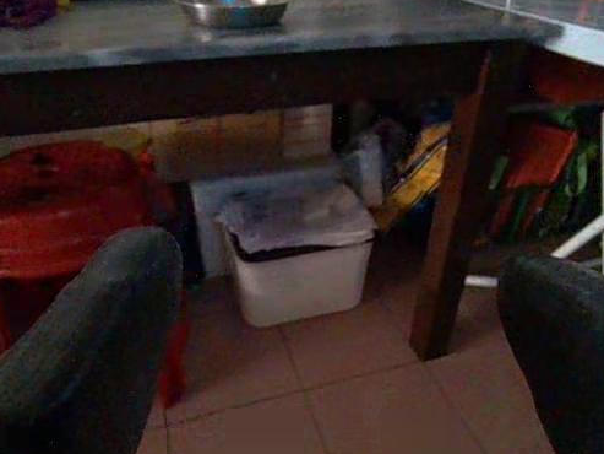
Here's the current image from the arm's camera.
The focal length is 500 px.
depth of point (496, 85)
[centimetres] A rough figure will do. Leave out the unit.
Answer:
73
Can you estimate how far point (177, 287) is from point (343, 257) in centimetres? A rough figure will do. Leave out the unit.
Answer:
102
When you look at this picture and think about how far things are from the camera, which would you say is nearer, point (177, 287) or point (343, 257)?
Answer:
point (177, 287)
what is distance of point (140, 417) to the camera
[centimetres] A rough figure will do. Leave out the unit.
Answer:
8
I want to know how far point (222, 48) is from the camera. [centimetres] A rough figure will do. Leave out the unit.
Answer:
57
